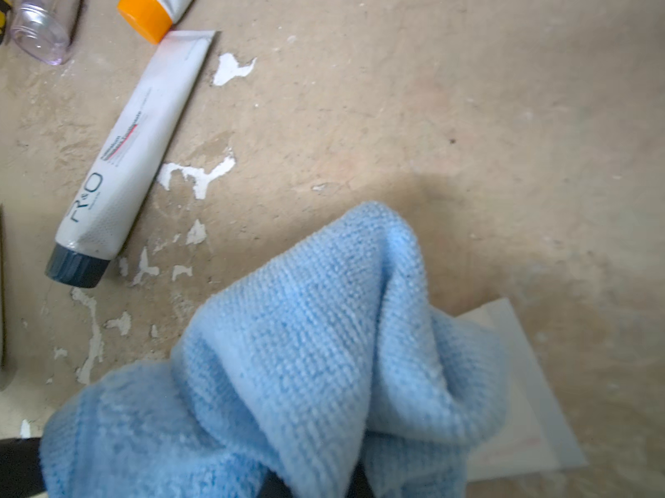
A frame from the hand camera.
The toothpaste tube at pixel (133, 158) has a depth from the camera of 17.0 centimetres.
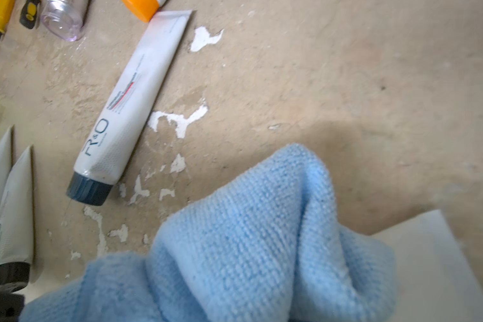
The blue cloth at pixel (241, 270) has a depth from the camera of 6.8 centimetres.
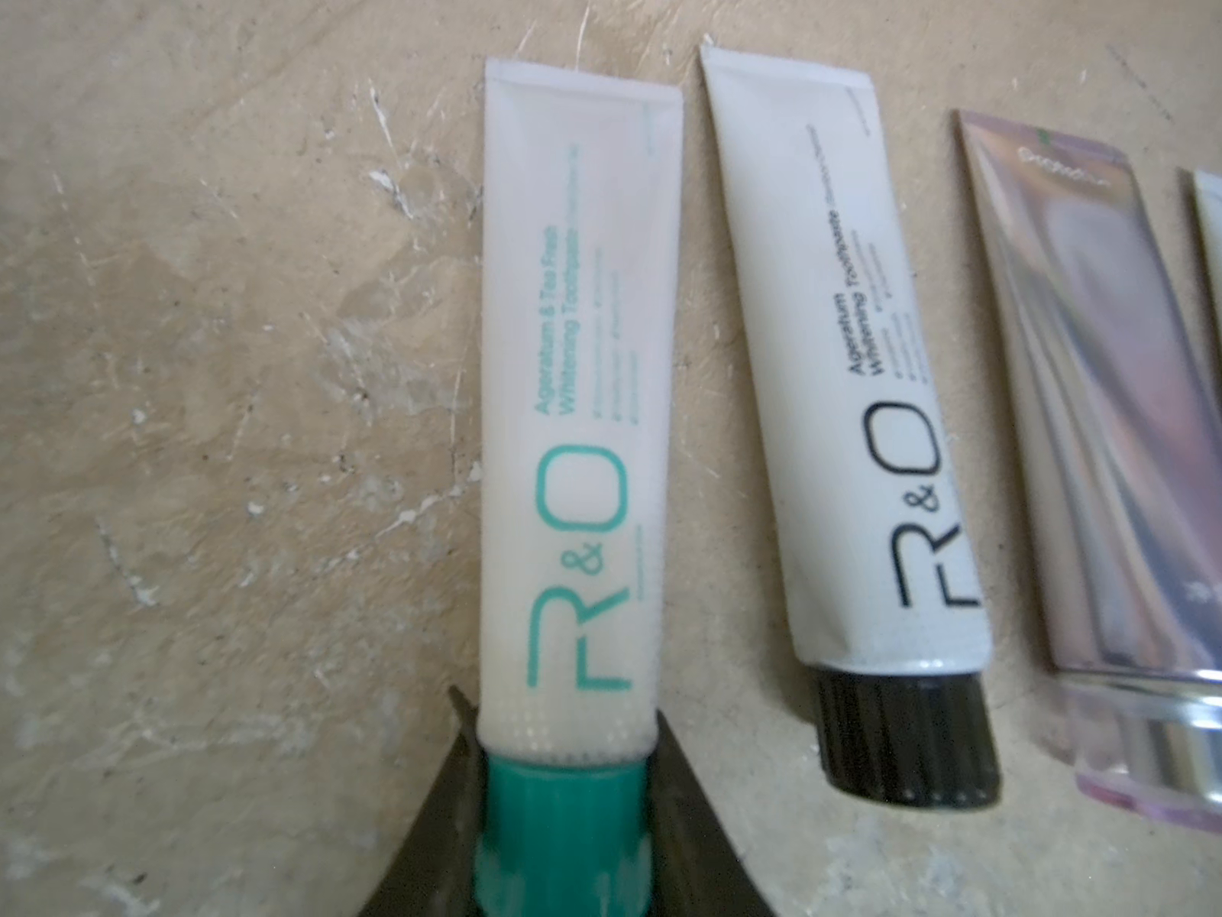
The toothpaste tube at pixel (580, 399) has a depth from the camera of 9.1 centimetres.
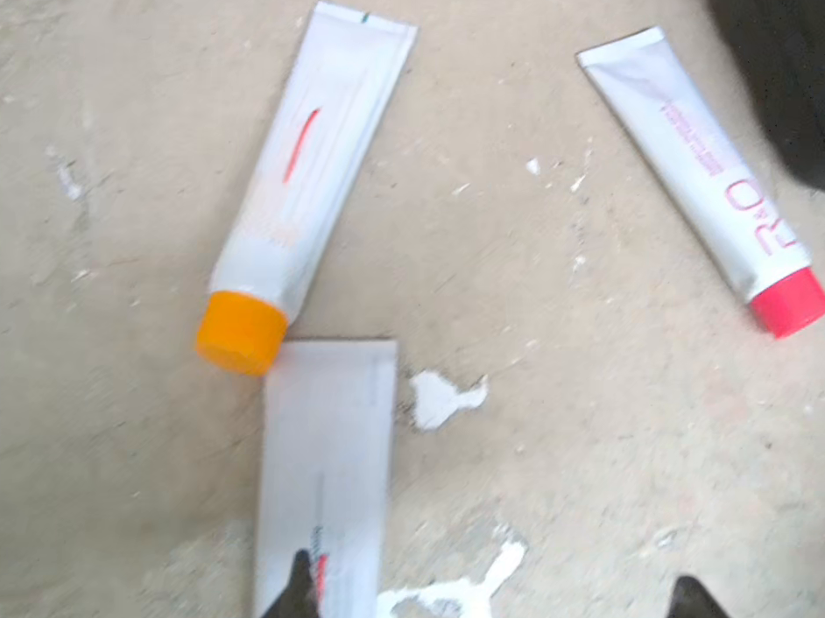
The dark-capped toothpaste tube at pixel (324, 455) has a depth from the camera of 20.8 centimetres.
